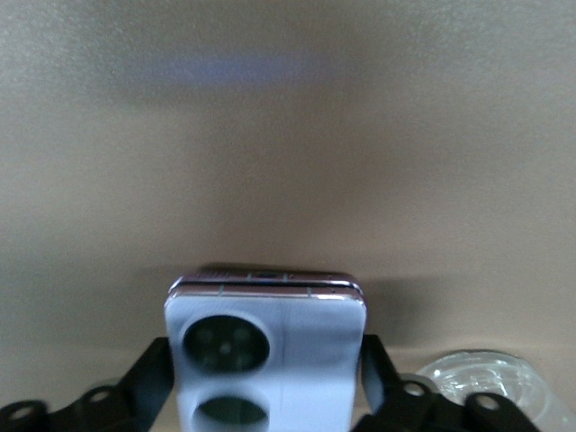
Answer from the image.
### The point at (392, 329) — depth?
about 5.7 inches

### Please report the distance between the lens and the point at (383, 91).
about 3.9 inches

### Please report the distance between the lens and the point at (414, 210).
about 4.6 inches

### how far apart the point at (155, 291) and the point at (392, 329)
about 3.9 inches

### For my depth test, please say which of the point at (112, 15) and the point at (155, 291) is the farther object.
the point at (155, 291)

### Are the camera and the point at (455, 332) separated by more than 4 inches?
yes

